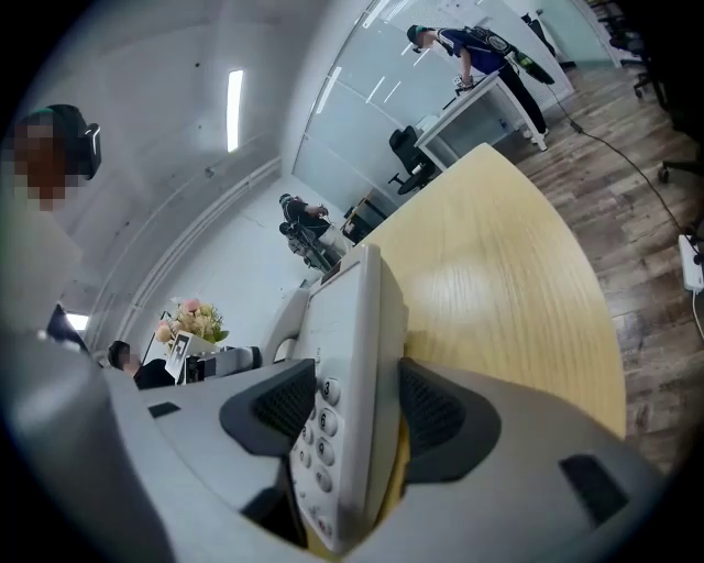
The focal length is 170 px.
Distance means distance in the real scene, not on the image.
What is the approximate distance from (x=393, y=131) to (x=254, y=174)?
265.3 centimetres

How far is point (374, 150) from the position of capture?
2.386 meters

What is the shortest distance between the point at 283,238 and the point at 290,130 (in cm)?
221.9

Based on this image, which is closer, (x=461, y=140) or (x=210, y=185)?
(x=461, y=140)

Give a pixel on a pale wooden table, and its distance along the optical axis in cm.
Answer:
[496,275], 11.3 cm

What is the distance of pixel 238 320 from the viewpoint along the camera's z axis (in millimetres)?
2619

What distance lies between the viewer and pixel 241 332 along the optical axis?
102.38 inches

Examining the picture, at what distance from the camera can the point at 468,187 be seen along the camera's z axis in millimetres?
207

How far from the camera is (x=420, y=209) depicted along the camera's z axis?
0.318m

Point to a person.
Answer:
[468, 50]

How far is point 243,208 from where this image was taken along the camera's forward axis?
9.854 ft

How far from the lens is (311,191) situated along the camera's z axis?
12.330 ft

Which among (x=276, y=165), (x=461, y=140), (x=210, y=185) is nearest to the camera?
(x=461, y=140)

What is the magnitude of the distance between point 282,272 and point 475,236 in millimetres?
3420

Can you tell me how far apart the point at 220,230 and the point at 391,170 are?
3.448m

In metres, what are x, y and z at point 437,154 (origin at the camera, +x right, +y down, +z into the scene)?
(1.229, -1.863, 1.998)

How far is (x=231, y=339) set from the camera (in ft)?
8.171

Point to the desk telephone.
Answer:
(355,320)

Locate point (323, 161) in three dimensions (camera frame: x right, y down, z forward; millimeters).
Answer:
(-621, -2366, 2904)

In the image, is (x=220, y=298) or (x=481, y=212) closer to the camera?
(x=481, y=212)
